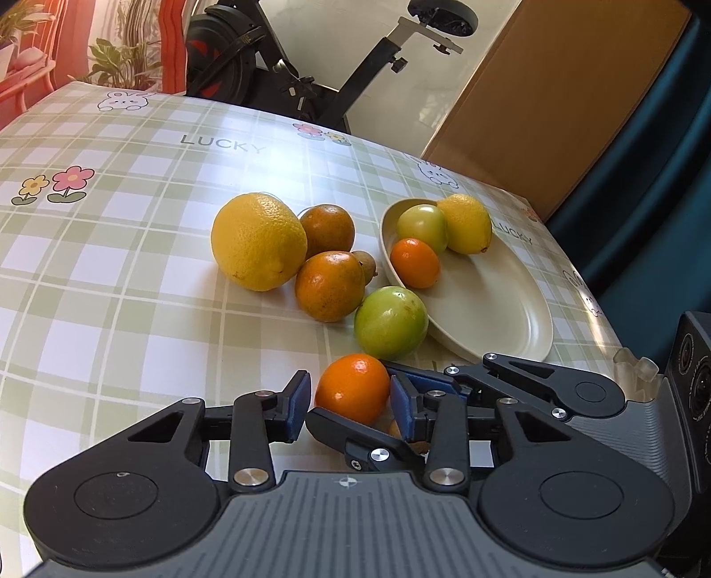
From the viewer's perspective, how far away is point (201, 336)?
172 millimetres

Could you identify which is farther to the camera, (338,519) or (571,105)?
(571,105)

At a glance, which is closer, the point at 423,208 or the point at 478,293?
the point at 423,208

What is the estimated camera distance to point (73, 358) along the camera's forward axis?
0.424 ft

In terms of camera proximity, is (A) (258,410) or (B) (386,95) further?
(B) (386,95)

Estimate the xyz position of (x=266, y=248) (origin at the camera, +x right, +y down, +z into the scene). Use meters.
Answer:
(-0.043, -0.028, 0.173)

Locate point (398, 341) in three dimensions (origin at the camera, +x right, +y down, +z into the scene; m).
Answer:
(0.028, 0.023, 0.185)

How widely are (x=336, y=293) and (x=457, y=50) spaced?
2.971ft

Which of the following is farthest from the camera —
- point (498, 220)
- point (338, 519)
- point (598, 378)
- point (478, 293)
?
point (498, 220)

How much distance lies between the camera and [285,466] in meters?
0.148

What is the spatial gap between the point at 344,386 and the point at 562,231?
2.263 feet

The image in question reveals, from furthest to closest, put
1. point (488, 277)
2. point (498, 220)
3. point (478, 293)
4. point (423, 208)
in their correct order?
1. point (498, 220)
2. point (488, 277)
3. point (478, 293)
4. point (423, 208)

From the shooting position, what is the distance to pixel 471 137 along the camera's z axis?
589mm

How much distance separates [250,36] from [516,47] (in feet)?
2.603

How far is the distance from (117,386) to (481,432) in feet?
0.535

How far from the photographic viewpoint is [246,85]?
0.909 metres

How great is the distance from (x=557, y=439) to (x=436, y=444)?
0.110 ft

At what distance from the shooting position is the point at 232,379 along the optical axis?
165mm

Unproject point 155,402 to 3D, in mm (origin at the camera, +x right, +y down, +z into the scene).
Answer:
(-95, 50, 140)

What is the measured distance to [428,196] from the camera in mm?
398

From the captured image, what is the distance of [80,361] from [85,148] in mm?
227

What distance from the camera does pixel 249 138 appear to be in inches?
12.85

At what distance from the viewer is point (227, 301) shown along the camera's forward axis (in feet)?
0.635
